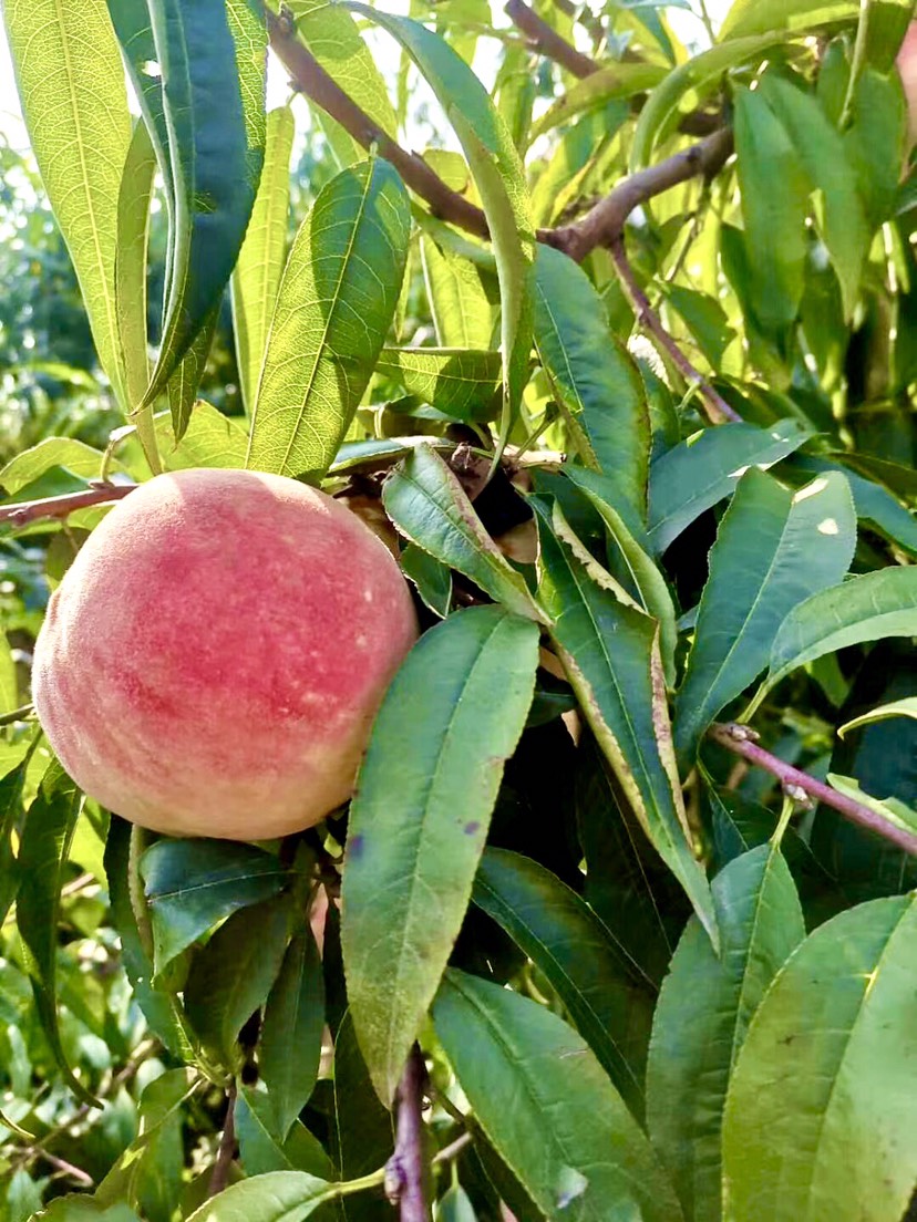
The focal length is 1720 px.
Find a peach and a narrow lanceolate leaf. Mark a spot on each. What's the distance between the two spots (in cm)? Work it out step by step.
Peach: at (220, 653), depth ≈ 33.5 cm
Narrow lanceolate leaf: at (425, 820), depth ≈ 31.1 cm
Difference in the image plane ≈ 5.0 cm
Depth difference = 33.5 - 31.1 = 2.4 cm
Total distance = √(difference in the image plane² + depth difference²) = √(5.0² + 2.4²) = 5.5 cm
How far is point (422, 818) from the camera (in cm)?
31.2
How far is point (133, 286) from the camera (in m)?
0.36
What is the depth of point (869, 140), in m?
0.48
